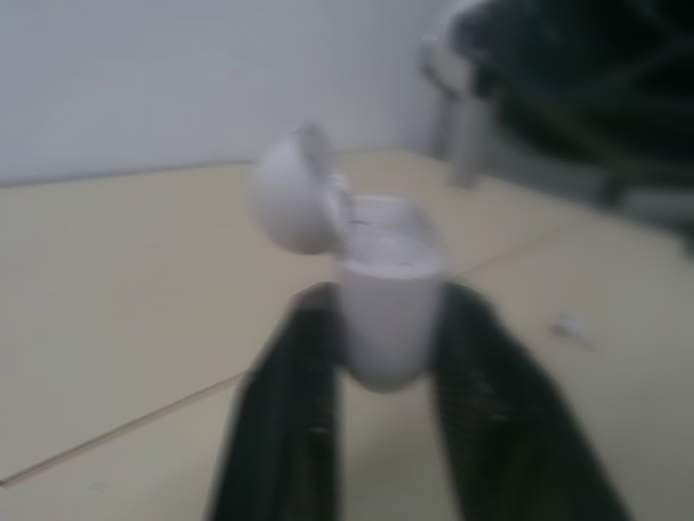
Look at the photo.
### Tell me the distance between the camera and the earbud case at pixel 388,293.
Around 0.072 metres.

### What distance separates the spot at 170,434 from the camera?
Around 0.203 metres.

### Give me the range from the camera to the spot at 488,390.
Around 0.062 metres.

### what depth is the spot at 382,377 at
Around 0.079 metres.

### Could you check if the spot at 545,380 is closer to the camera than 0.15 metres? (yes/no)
Yes.

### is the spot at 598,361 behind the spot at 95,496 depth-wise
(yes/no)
Yes.

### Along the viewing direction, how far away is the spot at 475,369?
Around 0.063 metres.

